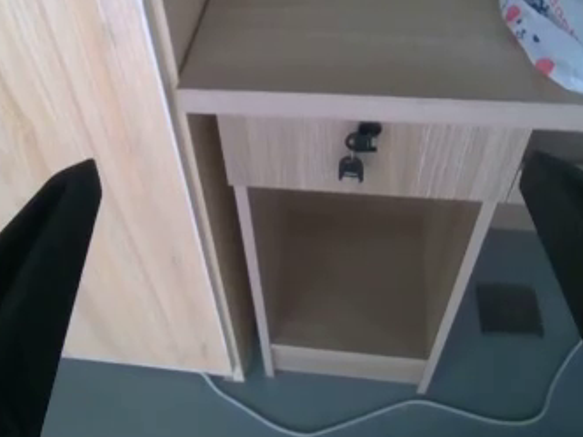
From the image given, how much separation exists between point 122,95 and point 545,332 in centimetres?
88.7

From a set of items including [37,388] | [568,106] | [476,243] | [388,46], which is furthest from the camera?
[476,243]

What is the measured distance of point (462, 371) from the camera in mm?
1047

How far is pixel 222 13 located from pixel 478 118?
266mm

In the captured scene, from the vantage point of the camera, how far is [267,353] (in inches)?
37.76

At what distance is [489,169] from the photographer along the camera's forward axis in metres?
0.569

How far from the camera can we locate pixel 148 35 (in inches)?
18.25

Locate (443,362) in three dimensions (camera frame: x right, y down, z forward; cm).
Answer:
(26.8, 25.4, 105.9)

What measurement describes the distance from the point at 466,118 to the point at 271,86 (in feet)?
0.554

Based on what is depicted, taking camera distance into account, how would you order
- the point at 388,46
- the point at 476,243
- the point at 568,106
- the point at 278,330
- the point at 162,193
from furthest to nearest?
the point at 278,330, the point at 476,243, the point at 162,193, the point at 388,46, the point at 568,106

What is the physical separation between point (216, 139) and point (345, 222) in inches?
19.68

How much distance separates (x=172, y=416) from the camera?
99.5 cm

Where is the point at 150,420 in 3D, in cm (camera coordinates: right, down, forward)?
(-24.0, 34.3, 99.0)

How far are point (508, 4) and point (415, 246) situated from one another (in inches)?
22.78

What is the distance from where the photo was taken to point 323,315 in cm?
98.6

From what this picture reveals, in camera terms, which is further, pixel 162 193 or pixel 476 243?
pixel 476 243

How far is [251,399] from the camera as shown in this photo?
1.018 meters

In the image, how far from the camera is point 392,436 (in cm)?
99.0

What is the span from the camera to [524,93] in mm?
497

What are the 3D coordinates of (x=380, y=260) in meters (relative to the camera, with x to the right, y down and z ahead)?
(0.156, 0.074, 1.044)

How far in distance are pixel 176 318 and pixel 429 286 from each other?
410mm

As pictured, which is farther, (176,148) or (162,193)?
(162,193)
